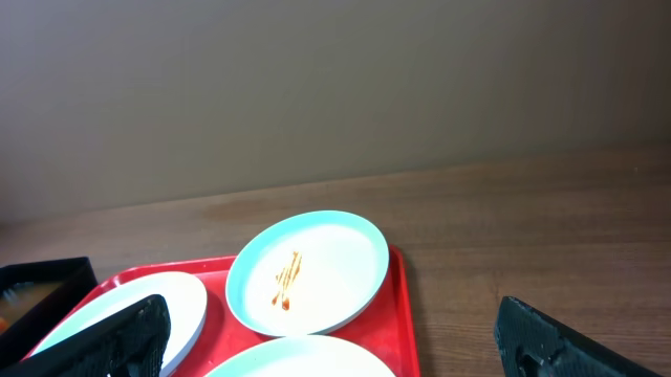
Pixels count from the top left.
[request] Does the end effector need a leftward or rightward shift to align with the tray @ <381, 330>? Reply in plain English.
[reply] To reach the tray @ <381, 330>, the hand has to go right.
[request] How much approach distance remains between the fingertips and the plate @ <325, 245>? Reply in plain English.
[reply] The axial distance from the jaws to the plate @ <325, 245> is 290 mm.
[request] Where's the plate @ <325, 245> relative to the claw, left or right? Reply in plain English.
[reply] To grasp the plate @ <325, 245>, the jaws have to slide left.
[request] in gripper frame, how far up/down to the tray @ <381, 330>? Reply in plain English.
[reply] The up/down offset of the tray @ <381, 330> from the tool axis, in the gripper's frame, is 179 mm down.
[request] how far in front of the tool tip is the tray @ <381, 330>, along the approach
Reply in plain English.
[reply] The fingertips would come level with the tray @ <381, 330> after a forward move of 158 mm.
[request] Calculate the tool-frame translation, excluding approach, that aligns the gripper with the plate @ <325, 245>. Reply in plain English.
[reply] To line the gripper up with the plate @ <325, 245> in its own frame, it should move 11 mm left and 175 mm down.
